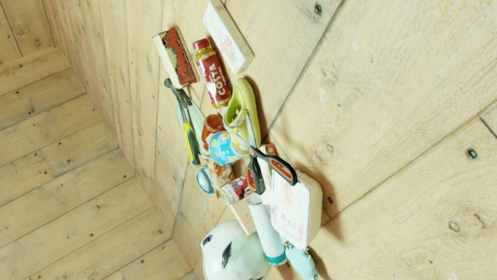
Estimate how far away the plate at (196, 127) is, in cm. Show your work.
Edges: (176, 103), (209, 155)
Actual size across the view ~ 20.8 cm
Size in the image = sqrt((209 - 176)**2 + (155 - 103)**2) = 62 px
Focal length ~ 470 px
Depth = focal length * actual size / size in the image = 470 * 20.8 / 62 = 157.7 cm
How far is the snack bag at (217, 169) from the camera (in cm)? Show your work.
Edges: (214, 133), (220, 196)
Actual size across the view ~ 18.7 cm
Size in the image = sqrt((220 - 214)**2 + (196 - 133)**2) = 63 px
Depth = focal length * actual size / size in the image = 470 * 18.7 / 63 = 139.5 cm
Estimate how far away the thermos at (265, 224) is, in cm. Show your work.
Edges: (252, 192), (280, 265)
Actual size across the view ~ 22.0 cm
Size in the image = sqrt((280 - 252)**2 + (265 - 192)**2) = 78 px
Depth = focal length * actual size / size in the image = 470 * 22.0 / 78 = 132.6 cm
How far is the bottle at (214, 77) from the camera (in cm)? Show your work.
Edges: (198, 40), (225, 106)
Actual size across the view ~ 18.0 cm
Size in the image = sqrt((225 - 198)**2 + (106 - 40)**2) = 71 px
Depth = focal length * actual size / size in the image = 470 * 18.0 / 71 = 119.2 cm
